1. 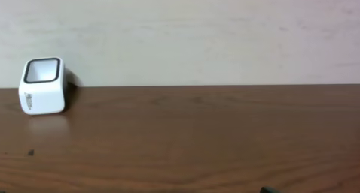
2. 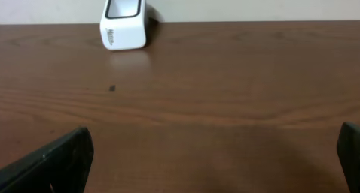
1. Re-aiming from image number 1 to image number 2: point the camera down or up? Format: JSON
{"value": "down"}
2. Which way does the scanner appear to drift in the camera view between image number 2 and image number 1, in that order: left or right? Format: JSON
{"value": "left"}
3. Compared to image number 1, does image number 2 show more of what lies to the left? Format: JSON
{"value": "yes"}
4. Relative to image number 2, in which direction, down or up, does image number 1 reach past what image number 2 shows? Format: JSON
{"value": "up"}
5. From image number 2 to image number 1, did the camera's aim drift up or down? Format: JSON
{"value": "up"}
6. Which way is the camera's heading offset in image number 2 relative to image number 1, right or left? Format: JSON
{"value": "left"}
